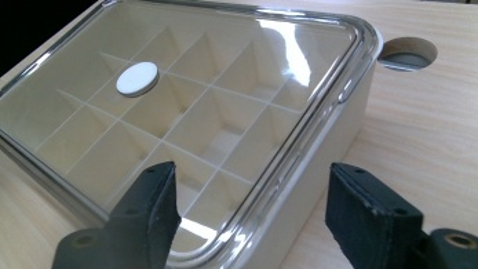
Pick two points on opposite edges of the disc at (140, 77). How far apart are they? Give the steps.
Actual size ≈ 3.3 cm
Endpoints: (118, 89), (157, 69)
Apparent size = sqrt((157 - 118)^2 + (89 - 69)^2) = 44 px
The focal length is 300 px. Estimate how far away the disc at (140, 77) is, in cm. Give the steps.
Depth = focal length * actual size / apparent size = 300 * 3.3 / 44 = 22.5 cm
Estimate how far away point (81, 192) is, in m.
0.18
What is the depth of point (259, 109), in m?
0.23
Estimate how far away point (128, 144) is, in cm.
26.7
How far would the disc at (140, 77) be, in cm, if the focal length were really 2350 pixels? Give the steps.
Depth = focal length * actual size / apparent size = 2350 * 3.3 / 44 = 176.2 cm
